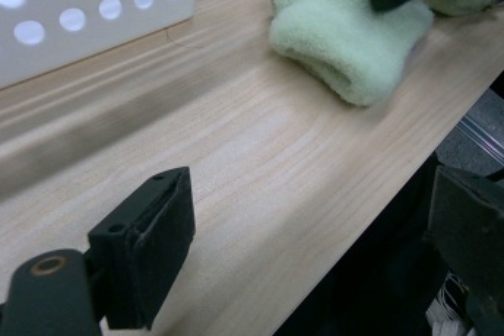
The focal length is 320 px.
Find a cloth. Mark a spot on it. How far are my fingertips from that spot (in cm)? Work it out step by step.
Where the fingertips would meet: at (314, 181), depth ≈ 11.4 cm
Cloth: at (351, 44), depth ≈ 15.4 cm
Ahead = object depth − fingertip depth = 15.4 − 11.4 = 4.0 cm
Right of the fingertips ≈ 2.1 cm
Down from the fingertips ≈ -6.4 cm
Total distance = √(ahead² + right² + down²) = √(4.0² + 2.1² + (-6.4)²) = 7.8 cm
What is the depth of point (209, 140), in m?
0.137
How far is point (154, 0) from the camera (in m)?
0.137
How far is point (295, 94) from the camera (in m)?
0.163
